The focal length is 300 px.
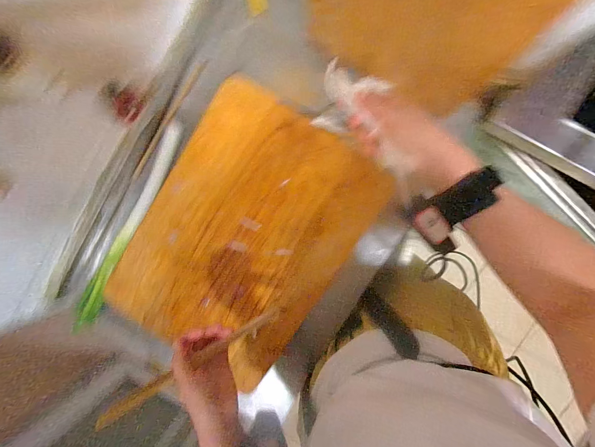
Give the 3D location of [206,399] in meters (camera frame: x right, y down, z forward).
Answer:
(-0.112, 0.216, 0.371)

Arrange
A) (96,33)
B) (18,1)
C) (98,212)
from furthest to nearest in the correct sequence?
(98,212), (96,33), (18,1)

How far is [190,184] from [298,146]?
187 millimetres

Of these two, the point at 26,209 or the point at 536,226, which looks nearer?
the point at 536,226

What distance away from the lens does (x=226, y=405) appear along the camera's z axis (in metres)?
0.375

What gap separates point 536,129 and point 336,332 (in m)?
0.473

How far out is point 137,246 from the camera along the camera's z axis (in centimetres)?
51.2

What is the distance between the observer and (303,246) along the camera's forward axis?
1.584 ft

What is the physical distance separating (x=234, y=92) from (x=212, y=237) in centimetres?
23.4

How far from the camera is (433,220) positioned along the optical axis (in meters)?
0.319

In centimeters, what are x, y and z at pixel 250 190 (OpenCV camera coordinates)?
(-7.4, -5.2, 47.9)

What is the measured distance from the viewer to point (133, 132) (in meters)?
0.485

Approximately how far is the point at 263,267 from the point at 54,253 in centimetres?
34.4

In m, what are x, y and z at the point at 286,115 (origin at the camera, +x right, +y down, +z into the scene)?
(-0.017, -0.170, 0.474)

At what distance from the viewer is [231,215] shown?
48.7cm

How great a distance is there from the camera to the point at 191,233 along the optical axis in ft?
1.636

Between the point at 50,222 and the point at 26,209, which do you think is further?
the point at 50,222

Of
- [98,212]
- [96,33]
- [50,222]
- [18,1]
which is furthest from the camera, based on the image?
[98,212]

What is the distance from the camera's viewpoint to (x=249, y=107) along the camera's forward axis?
1.570 feet

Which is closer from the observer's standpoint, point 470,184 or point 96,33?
point 470,184

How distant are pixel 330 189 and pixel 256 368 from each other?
1.059 ft

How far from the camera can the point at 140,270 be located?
51.7 centimetres

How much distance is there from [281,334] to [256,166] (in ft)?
0.919
